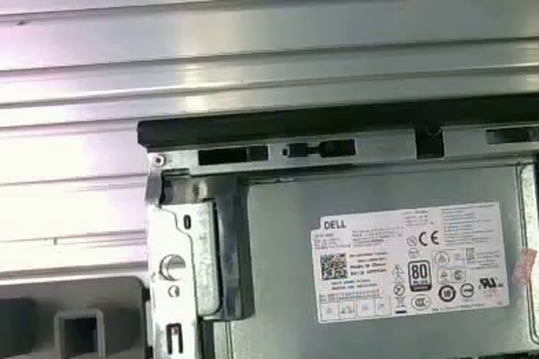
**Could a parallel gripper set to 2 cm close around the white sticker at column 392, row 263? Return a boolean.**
false

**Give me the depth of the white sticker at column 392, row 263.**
21.9 cm

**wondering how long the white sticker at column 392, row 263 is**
7.7 cm

